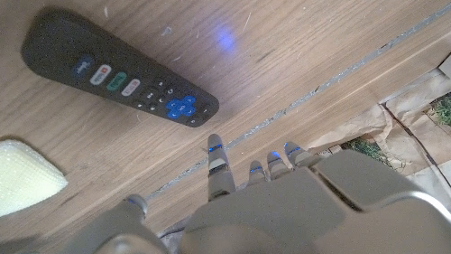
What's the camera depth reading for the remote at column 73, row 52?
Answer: approx. 114 mm
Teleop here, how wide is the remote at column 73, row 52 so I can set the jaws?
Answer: approx. 38 mm
